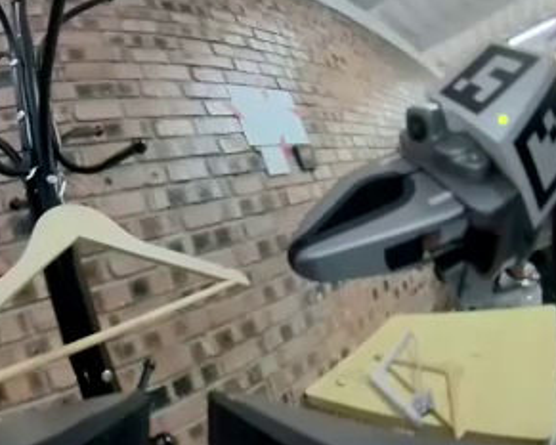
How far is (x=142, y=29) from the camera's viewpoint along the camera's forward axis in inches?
27.68

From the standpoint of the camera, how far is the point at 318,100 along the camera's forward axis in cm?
119.4

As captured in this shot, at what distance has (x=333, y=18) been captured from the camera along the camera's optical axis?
168.4 cm

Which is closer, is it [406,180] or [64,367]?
[406,180]

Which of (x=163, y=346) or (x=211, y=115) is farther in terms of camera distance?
(x=211, y=115)

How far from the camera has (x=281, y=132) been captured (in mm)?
965

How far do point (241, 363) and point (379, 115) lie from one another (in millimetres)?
1477

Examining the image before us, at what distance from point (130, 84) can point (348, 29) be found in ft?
5.499

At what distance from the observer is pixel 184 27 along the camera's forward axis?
0.815m

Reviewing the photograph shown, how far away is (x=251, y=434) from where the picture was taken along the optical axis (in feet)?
0.226

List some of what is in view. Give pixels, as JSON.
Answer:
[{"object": "hanger", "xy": [60, 302]}]

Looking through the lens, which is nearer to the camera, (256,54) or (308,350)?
(308,350)

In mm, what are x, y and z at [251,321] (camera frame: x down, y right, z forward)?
(247, -58, 698)

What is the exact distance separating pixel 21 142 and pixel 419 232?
0.392 m

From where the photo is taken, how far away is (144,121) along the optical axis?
630 mm

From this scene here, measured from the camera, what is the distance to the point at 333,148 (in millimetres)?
1165

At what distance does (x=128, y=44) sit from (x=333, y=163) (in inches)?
31.34

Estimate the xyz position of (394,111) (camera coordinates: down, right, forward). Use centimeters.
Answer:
(-67.9, 74.1, 182.9)
